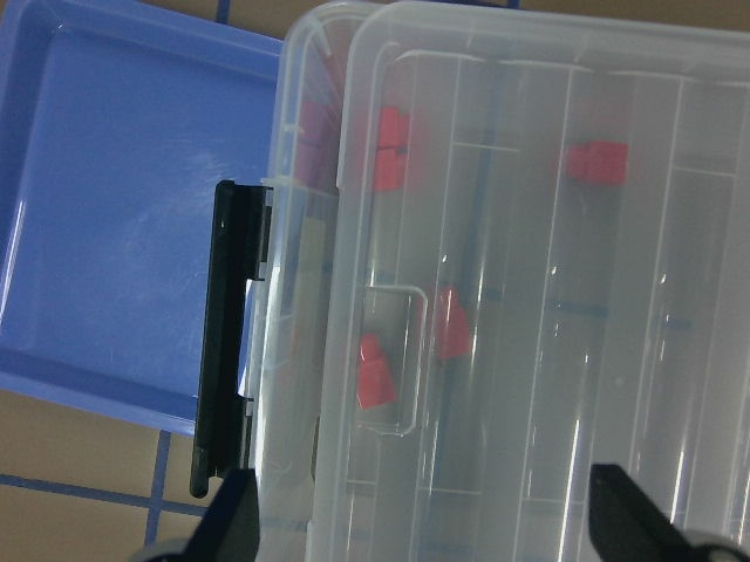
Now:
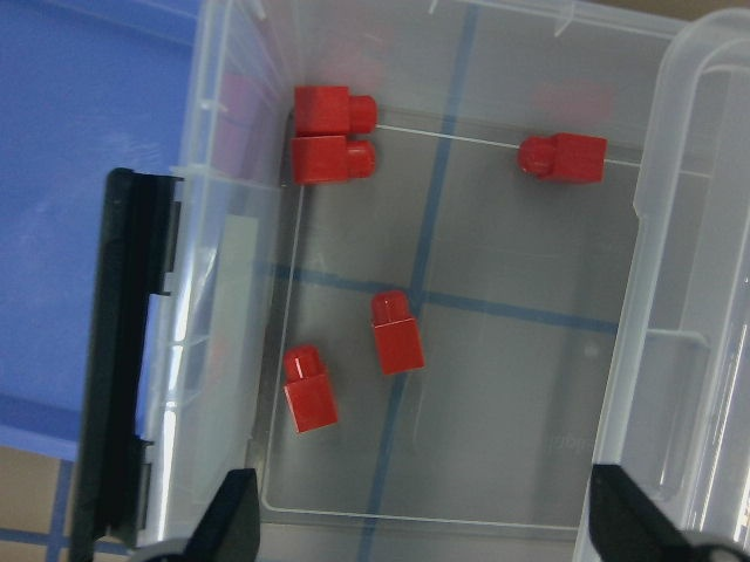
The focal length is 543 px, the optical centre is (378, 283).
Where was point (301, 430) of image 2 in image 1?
[364, 407]
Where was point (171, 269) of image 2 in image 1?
[264, 260]
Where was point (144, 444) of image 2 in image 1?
[245, 400]
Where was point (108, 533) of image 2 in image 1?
[216, 473]
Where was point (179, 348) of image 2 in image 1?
[272, 322]
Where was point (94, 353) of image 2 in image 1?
[206, 325]
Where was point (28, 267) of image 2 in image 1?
[133, 269]
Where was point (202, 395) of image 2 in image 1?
[287, 363]
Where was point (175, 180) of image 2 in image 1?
[265, 189]
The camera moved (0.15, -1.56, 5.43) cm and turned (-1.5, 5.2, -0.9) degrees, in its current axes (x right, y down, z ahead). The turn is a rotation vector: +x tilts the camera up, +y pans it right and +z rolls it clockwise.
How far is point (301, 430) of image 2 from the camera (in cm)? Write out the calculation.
Match in image 1: (364, 407)
Lens distortion: small
Corrected for the turn = (364, 407) rotated by (1.5, -5.2, 0.9) degrees = (313, 392)
Shift in y = 392 - 430 = -38 px
Pixels from centre = 392 - 283 = 109 px
Depth = (focal length × move down - pixels from centre × move ahead) / shift = (543 × (-1.56) - 109 × 5.43) / (-38) = (-847.08 - 591.87) / (-38) = -1438.95 / (-38) = 37.9 cm
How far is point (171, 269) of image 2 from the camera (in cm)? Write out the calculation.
Match in image 1: (264, 260)
Lens distortion: small
Corrected for the turn = (264, 260) rotated by (1.5, -5.2, 0.9) degrees = (212, 243)
Shift in x = 212 - 171 = 41 px
Pixels from centre = 212 - 378 = -166 px
Depth = (focal length × move right - pixels from centre × move ahead) / shift = (543 × 0.15 - (-166) × 5.43) / 41 = (81.45 - (-901.38)) / 41 = 982.83 / 41 = 24.0 cm
